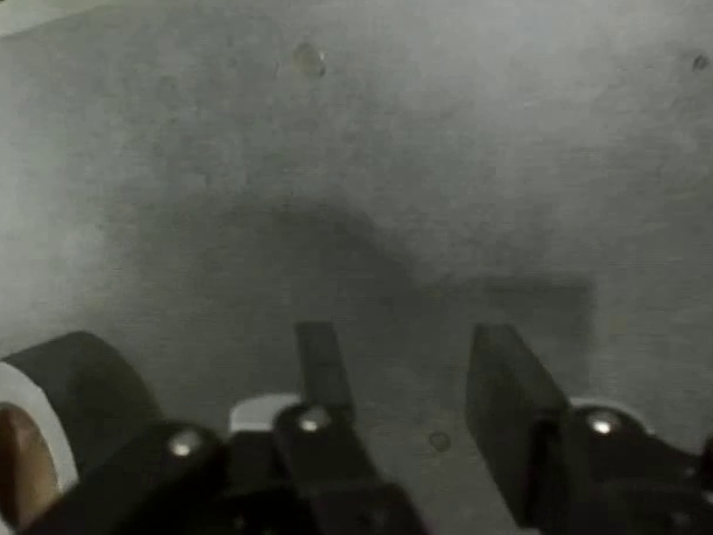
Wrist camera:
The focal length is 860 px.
> What's the camera's distance to the spot at 535,44, in cm? Just the number.
24.0
> For my depth test, please say which of the spot at 106,479 and the counter at 230,136 is the farther object.
counter at 230,136
> Is the spot at 312,231 nearer the camera than the spot at 504,393 is?
no
